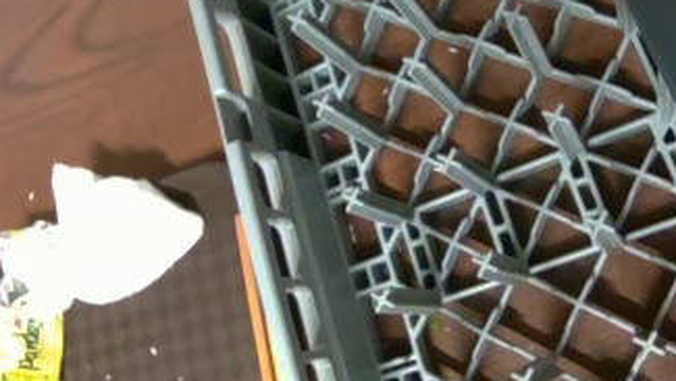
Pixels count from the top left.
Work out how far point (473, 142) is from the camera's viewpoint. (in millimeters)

Looking through the camera, point (473, 142) is about 404 mm away.

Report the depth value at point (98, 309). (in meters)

The distance between the lens and point (98, 309) is 0.515 m.

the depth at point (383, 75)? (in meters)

The distance between the lens and point (383, 75) is 0.431 m.

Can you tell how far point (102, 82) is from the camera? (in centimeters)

Relative to the camera, point (102, 82) sits at a depth of 55.4 cm.

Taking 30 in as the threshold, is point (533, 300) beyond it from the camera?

No.

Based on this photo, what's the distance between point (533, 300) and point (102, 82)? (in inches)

Straight-line distance, point (533, 300) to point (102, 82): 15.0 in.

